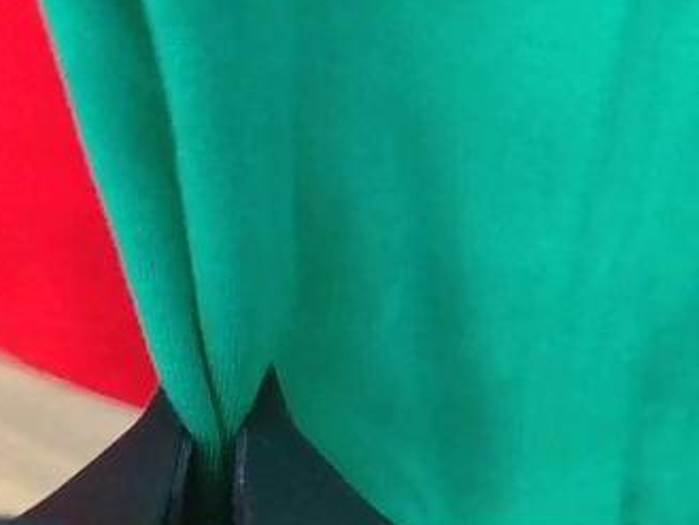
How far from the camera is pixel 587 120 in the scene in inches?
7.93

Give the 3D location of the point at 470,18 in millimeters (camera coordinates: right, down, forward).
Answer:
(28, -58, 203)

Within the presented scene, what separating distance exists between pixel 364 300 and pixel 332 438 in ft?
0.119

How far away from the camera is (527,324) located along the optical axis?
0.208 metres

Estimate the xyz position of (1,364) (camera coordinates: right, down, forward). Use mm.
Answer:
(-134, 39, 307)

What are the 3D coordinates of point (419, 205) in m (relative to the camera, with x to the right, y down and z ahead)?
(0.017, -0.014, 0.210)

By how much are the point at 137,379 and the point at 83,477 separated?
150mm

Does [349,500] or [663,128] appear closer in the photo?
[349,500]

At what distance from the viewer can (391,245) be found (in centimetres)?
21.1

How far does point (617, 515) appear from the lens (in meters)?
0.215

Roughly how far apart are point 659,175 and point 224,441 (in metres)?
0.141

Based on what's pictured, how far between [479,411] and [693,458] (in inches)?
2.08

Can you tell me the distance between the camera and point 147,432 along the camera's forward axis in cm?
10.4

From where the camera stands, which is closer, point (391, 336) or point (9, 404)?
point (391, 336)

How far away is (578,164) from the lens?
0.203m

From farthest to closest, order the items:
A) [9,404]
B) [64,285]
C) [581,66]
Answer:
[9,404]
[64,285]
[581,66]

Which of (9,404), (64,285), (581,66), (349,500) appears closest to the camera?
(349,500)

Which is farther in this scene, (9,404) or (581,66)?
(9,404)

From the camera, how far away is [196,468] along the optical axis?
9.2cm

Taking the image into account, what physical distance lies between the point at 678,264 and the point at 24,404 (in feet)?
0.759

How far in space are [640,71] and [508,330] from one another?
0.068 meters

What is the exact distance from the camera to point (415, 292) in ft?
0.696

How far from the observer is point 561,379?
0.210 metres
